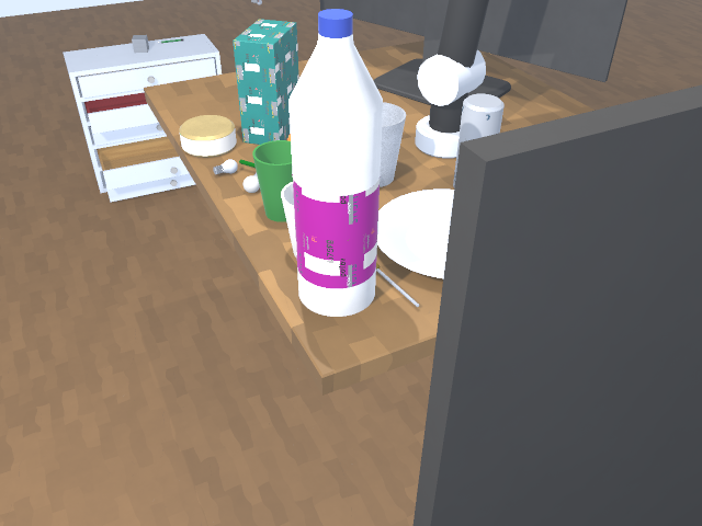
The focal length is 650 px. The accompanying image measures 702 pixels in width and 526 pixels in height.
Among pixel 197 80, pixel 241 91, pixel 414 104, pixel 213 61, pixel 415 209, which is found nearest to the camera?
pixel 415 209

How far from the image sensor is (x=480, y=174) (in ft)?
0.94

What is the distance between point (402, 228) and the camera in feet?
2.75

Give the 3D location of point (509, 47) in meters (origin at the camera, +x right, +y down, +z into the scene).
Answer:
(0.267, -0.363, 1.096)

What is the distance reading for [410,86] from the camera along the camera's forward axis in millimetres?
1201

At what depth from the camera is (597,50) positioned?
3.307 feet

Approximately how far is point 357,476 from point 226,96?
986mm

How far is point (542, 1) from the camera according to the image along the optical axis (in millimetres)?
1025

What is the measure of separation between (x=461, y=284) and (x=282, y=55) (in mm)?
732

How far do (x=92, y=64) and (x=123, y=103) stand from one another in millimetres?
220

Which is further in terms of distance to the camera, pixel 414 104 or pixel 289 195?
pixel 414 104

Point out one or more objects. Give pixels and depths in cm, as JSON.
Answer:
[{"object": "box", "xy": [265, 79], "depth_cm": 96.2}, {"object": "cup", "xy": [273, 175], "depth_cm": 80.8}, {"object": "monitor", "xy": [505, 33], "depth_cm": 108.9}, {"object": "bottle", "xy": [336, 172], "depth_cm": 60.3}]

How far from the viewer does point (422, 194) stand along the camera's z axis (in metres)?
0.88

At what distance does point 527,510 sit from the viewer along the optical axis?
1.714ft

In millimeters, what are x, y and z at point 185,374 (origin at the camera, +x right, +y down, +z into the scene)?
(-484, 326, 1905)

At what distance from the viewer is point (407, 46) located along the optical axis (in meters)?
1.40

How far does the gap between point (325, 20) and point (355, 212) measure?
0.590ft
